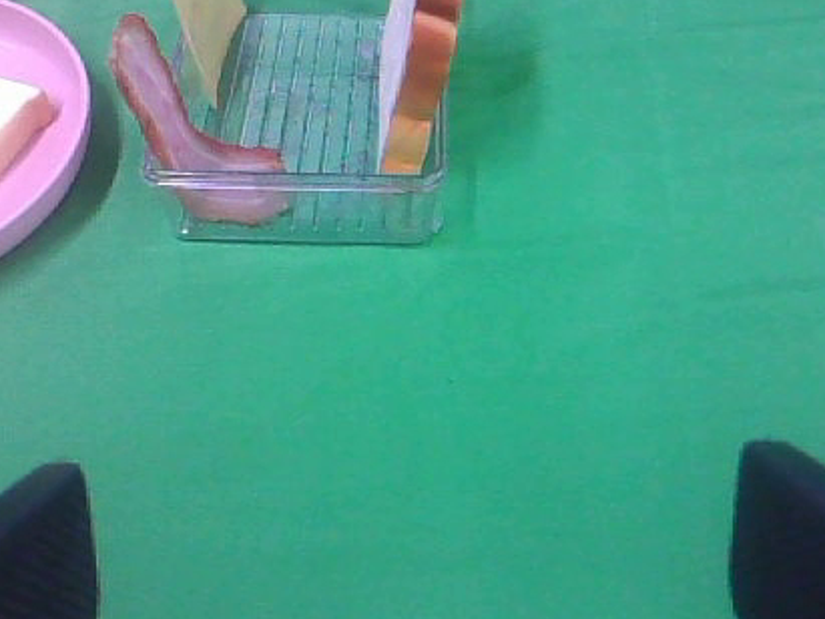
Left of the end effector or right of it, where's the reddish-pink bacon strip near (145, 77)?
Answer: Left
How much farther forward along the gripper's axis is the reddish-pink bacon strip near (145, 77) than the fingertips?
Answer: 13.2in
